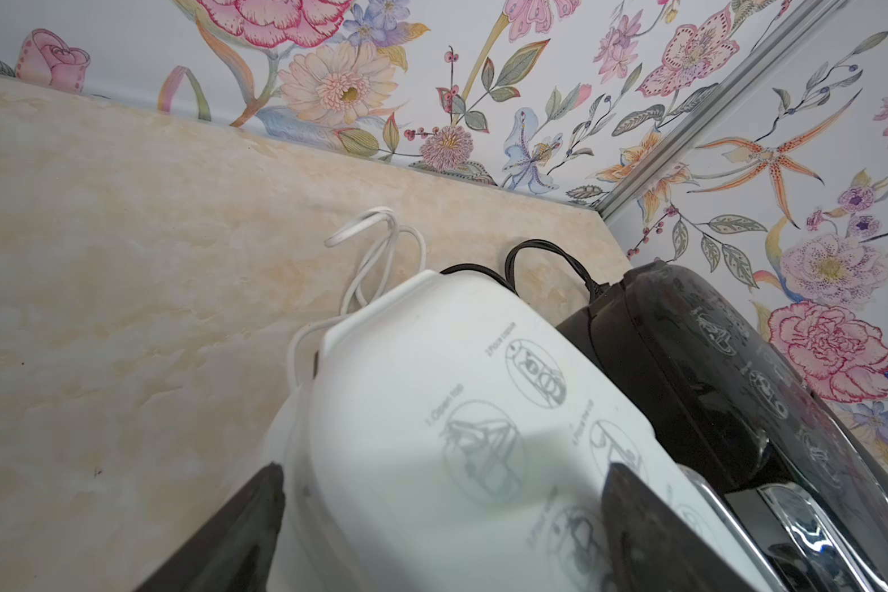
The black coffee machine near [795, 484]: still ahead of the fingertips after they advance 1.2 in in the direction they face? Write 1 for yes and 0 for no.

1

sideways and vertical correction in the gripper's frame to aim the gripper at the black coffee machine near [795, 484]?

Move the gripper 5.8 in right and 2.3 in down.

